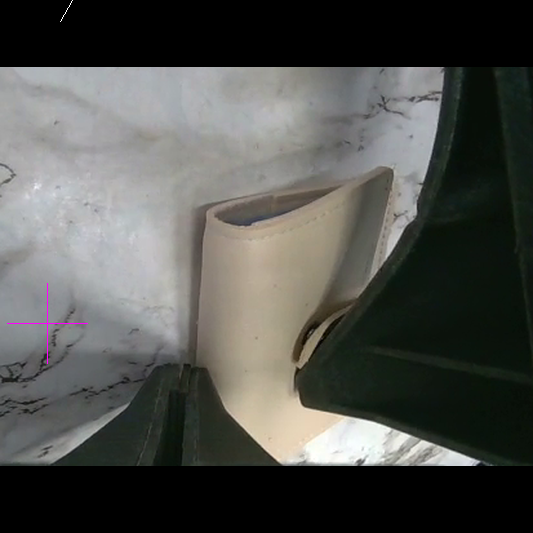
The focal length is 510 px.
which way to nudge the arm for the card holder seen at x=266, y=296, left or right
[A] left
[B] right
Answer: [B]
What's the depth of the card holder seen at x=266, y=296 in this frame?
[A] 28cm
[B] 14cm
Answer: [B]
